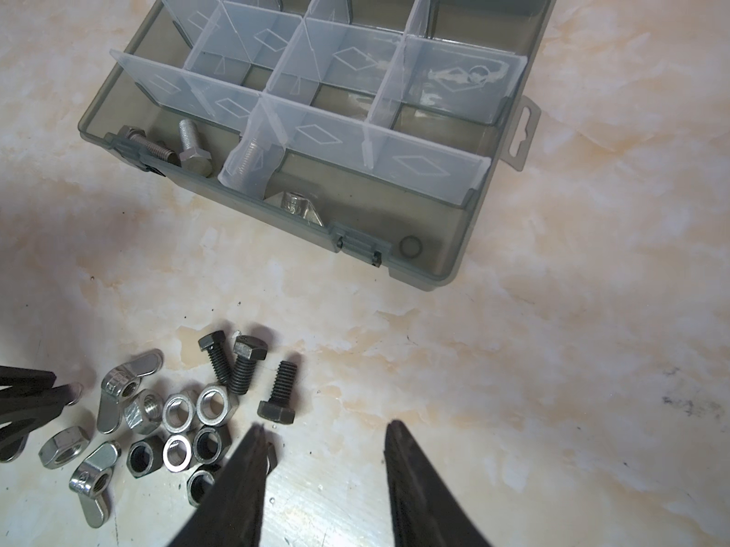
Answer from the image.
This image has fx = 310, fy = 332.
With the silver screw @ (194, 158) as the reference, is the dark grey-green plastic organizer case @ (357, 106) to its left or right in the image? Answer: Right.
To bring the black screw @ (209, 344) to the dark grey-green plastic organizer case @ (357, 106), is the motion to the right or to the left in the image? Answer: Right.
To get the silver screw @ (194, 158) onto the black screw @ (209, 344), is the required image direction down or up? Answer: Down.
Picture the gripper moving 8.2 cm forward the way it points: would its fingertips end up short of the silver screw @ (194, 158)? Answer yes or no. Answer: Yes.
